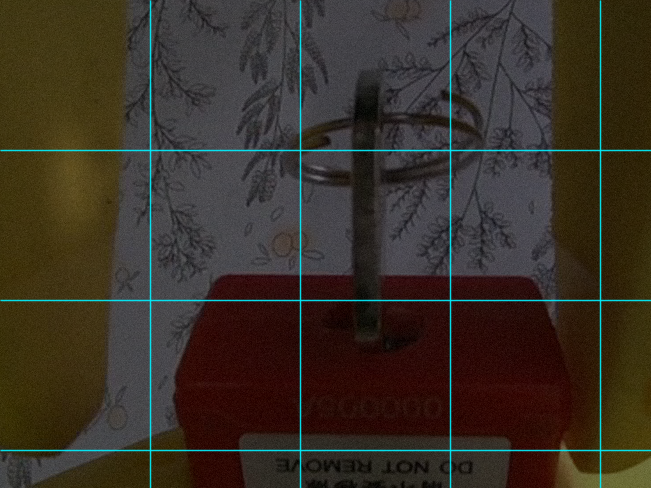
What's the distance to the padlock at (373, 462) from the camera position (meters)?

0.068 m

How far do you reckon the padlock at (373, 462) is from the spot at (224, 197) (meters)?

0.205 m

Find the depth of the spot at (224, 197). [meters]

0.265 m

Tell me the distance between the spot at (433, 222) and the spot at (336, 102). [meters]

0.060 m

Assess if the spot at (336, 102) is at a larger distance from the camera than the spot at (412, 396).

Yep

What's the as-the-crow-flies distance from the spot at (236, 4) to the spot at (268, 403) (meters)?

0.242 m

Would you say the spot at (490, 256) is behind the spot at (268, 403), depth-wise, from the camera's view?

Yep

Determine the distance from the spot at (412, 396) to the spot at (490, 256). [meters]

0.181 m

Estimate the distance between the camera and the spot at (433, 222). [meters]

0.244 m

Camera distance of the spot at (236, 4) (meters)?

0.278 m

